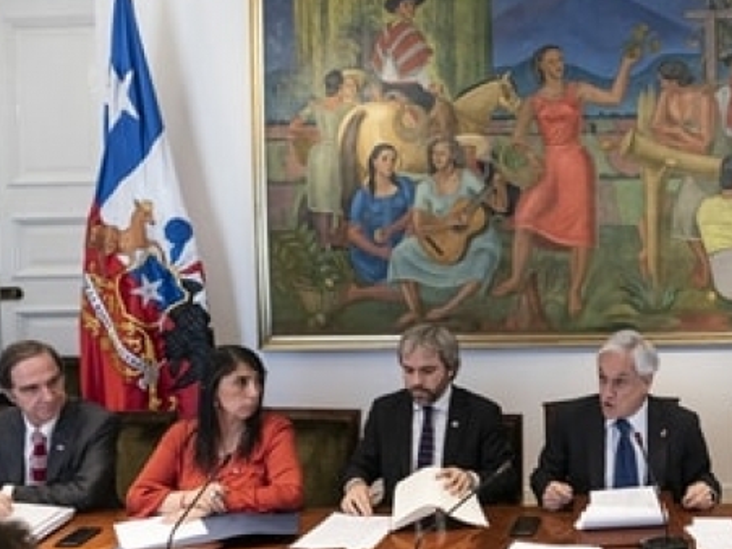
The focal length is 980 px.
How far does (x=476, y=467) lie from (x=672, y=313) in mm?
1455

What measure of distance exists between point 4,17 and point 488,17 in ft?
7.83

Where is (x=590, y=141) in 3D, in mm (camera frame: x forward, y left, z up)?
(4257, -985, 588)

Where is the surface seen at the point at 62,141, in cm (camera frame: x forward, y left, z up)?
(513, 143, 64)

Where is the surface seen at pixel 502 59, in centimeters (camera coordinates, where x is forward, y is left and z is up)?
(432, -60, 95)

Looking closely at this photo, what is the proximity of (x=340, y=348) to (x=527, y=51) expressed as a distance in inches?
61.4

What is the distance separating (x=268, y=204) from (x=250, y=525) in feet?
7.36

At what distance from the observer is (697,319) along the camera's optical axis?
4.20 metres

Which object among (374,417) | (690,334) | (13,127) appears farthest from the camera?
(13,127)

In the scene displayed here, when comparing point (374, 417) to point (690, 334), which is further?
point (690, 334)

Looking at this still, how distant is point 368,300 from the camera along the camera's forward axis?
446 cm

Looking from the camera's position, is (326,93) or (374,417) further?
(326,93)

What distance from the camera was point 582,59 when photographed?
4256 mm

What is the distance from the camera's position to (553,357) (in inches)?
172

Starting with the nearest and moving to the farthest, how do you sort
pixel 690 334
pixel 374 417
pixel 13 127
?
pixel 374 417, pixel 690 334, pixel 13 127

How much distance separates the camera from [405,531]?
248cm

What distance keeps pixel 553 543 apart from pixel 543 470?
87 cm

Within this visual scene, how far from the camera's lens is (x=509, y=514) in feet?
8.48

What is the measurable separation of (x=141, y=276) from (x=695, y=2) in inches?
105

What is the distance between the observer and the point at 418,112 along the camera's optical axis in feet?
14.4

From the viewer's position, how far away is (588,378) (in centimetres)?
431

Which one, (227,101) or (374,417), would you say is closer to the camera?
(374,417)

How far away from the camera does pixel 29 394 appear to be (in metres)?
3.16
